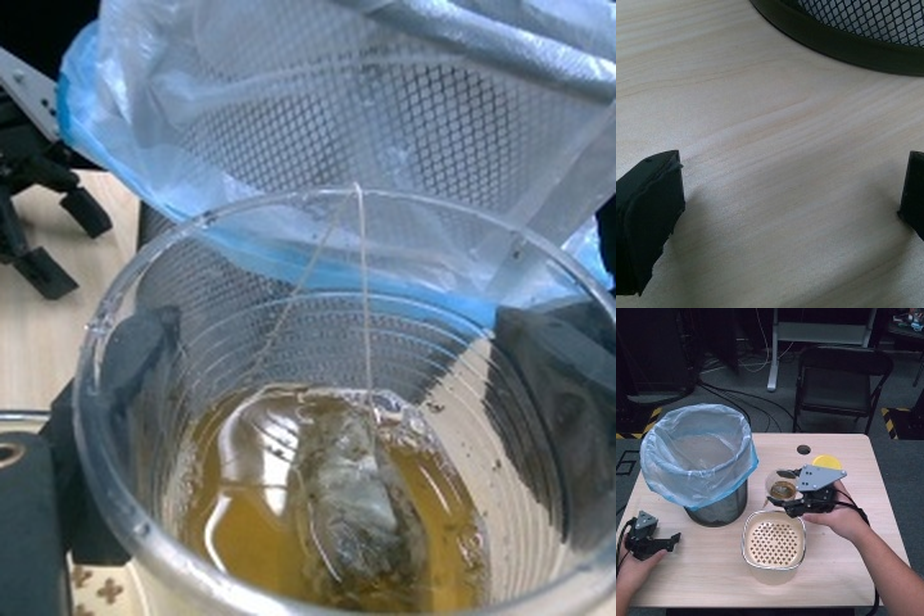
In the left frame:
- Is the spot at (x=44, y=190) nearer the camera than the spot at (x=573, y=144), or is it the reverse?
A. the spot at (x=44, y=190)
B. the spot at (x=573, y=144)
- B
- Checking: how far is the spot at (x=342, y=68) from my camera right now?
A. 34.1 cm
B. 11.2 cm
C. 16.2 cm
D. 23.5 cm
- C
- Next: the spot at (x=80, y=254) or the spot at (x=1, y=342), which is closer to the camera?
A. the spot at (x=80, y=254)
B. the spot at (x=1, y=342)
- B
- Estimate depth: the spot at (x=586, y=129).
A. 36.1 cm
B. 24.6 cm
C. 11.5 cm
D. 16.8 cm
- D
